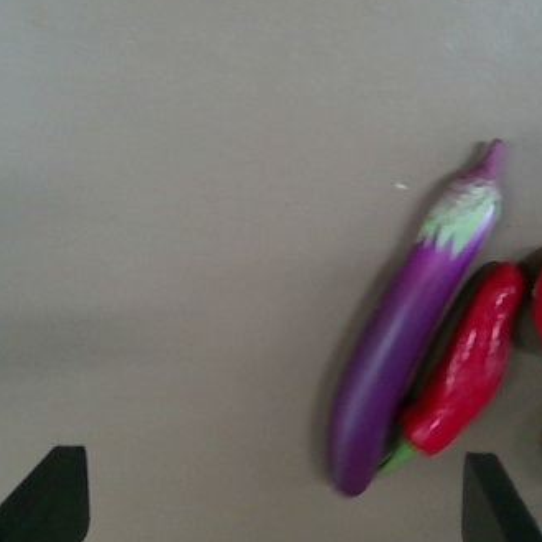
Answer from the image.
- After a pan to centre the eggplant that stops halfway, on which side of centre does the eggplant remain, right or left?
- right
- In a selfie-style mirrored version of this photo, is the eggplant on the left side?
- yes
